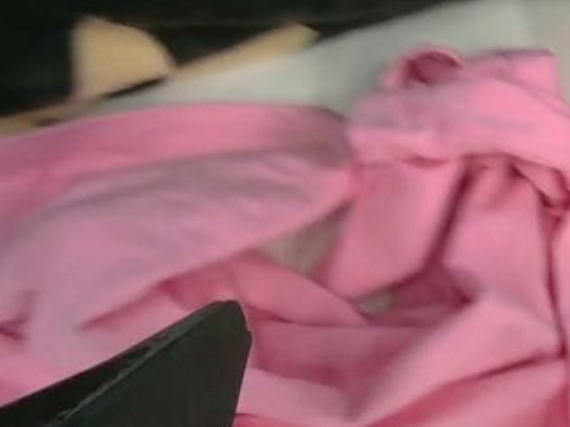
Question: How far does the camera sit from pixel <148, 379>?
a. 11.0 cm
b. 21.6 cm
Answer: a.

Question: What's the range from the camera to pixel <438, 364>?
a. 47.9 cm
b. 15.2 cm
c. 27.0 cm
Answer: c.

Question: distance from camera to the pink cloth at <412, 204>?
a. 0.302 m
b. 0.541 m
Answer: a.

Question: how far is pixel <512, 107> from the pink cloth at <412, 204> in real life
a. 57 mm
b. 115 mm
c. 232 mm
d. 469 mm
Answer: a.

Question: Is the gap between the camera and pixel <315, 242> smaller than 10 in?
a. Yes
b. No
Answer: b.

